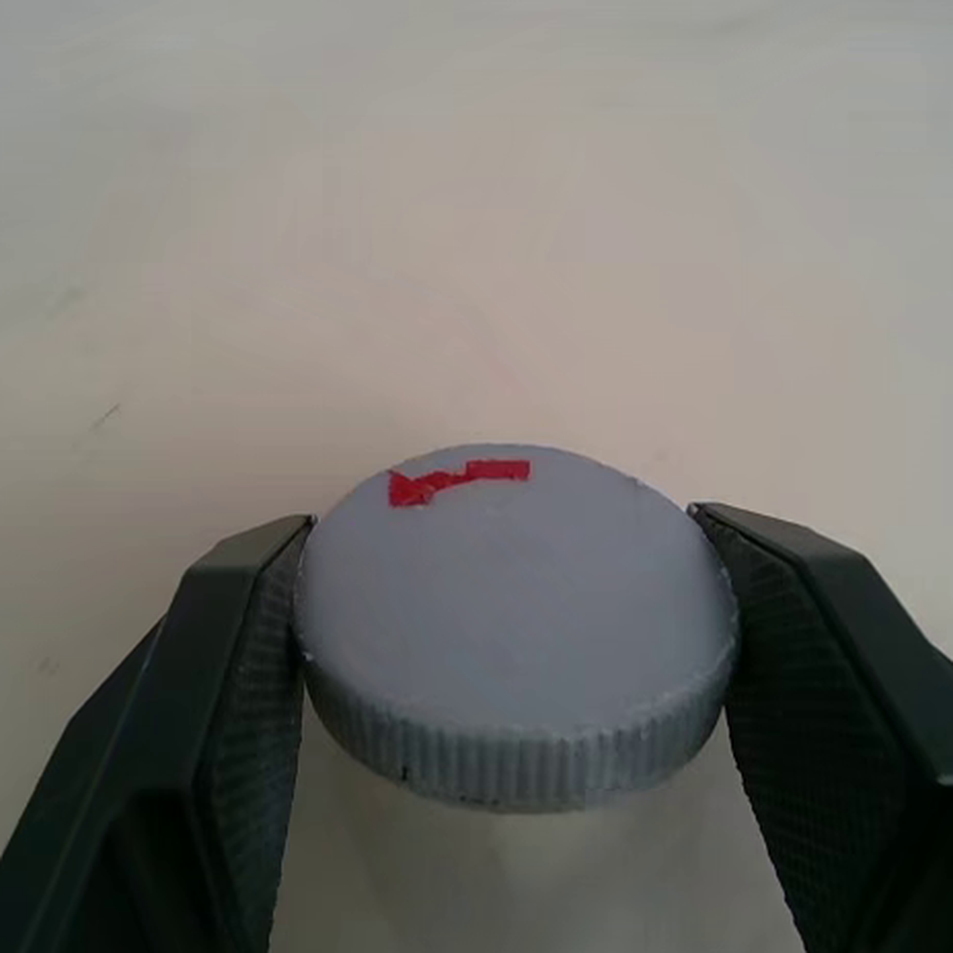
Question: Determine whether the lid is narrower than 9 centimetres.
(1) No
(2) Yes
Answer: (2)

